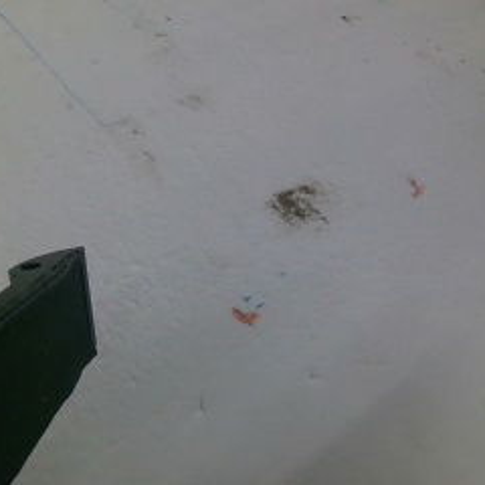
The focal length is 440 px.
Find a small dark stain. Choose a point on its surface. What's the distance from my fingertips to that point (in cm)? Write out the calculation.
Where the fingertips would meet: at (297, 266), depth ~ 11.2 cm
Small dark stain: at (294, 203), depth ~ 17.5 cm
Ahead = object depth - fingertip depth = 17.5 - 11.2 = 6.3 cm
Right of the fingertips ~ 0.5 cm
Down from the fingertips ~ -2.2 cm
Straight-line distance = sqrt(ahead**2 + right**2 + down**2) = sqrt(6.3**2 + 0.5**2 + (-2.2)**2) = 6.7 cm
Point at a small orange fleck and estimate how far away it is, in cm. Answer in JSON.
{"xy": [245, 318], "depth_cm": 14.4}
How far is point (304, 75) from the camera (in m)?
0.227
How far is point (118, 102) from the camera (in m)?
0.195
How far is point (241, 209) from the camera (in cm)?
17.0
